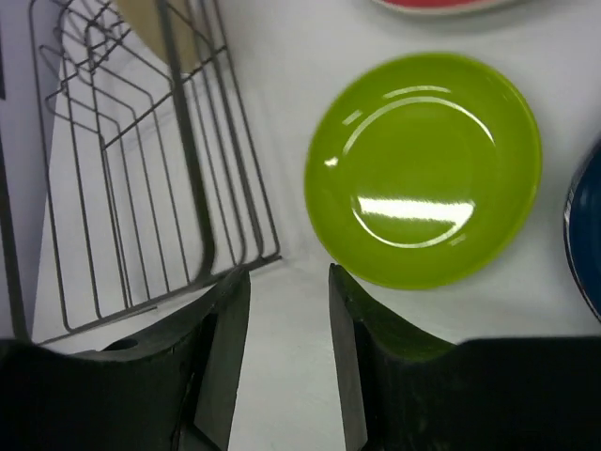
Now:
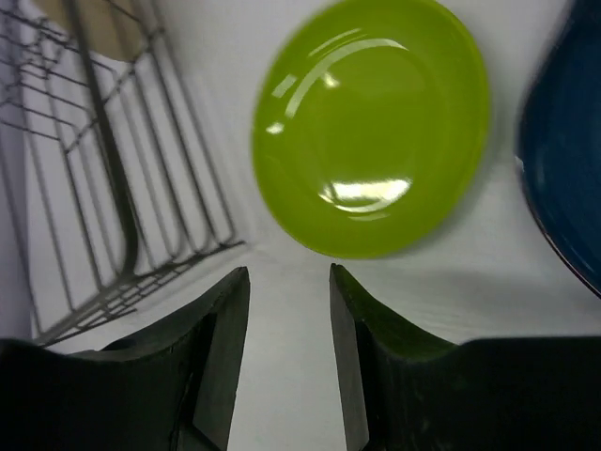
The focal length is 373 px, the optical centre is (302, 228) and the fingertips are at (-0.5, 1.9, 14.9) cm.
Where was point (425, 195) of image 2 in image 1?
[471, 238]
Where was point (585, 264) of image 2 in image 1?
out of view
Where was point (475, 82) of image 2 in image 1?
[530, 149]
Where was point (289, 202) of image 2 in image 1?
[336, 229]
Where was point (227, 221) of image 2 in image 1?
[274, 237]
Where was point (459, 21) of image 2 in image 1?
[520, 94]
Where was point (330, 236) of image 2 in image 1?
[373, 265]
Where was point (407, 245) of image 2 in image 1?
[449, 283]
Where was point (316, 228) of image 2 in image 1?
[361, 256]
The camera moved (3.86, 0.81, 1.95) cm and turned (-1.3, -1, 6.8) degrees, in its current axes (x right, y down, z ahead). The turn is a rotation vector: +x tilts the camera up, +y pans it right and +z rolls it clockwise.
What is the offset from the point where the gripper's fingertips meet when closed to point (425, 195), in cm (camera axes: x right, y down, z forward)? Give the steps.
Match in image 1: (471, 238)
Lens distortion: small
Without the rotation = (471, 238) rotated by (1.3, 1, -6.8) degrees = (478, 209)
Parallax in x = 478 - 425 = 53 px
Pixels from centre = 478 - 302 = 176 px
Depth = (focal length * move right - pixels from centre * move ahead) / parallax = (373 * 3.86 - 176 * 1.95) / 53 = (1439.78 - 343.2) / 53 = 1096.58 / 53 = 20.7 cm
Right of the camera = (x - centre x) * depth / focal length = (425 - 302) * 20.7 / 373 = 6.8 cm
Down from the camera = (y - centre y) * depth / focal length = (195 - 228) * 20.7 / 373 = -1.8 cm
From the fingertips = (right, down, depth) - fingertips = (6.8, -1.8, 20.7) - (-0.5, 1.9, 14.9) = (7.3, -3.7, 5.8) cm
Is that point where the fingertips would close? no
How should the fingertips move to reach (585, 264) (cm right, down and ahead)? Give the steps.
Match in image 1: out of view, so can't triangulate
Estimated depth ≈ 15.2 cm
Right of the camera ≈ 11.7 cm
Down from the camera ≈ 1.5 cm
From the fingertips = (right, down, depth) - fingertips = (11.7, 1.5, 15.2) - (-0.5, 1.9, 14.9) = (12.2, -0.4, 0.3) cm
Is that point where the fingertips would close? no
